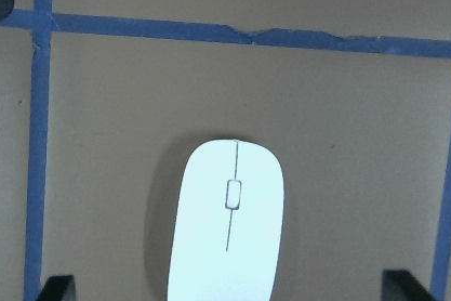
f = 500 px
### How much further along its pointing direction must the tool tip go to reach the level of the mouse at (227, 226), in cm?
10.6

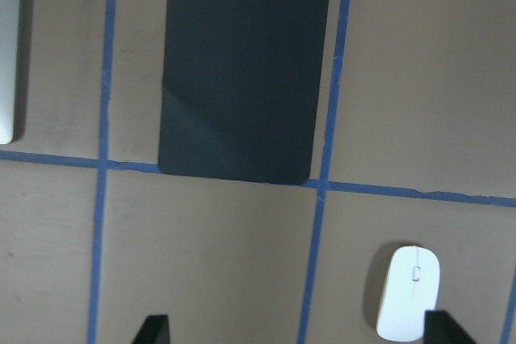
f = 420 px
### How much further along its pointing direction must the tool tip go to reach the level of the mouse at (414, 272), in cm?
29.7

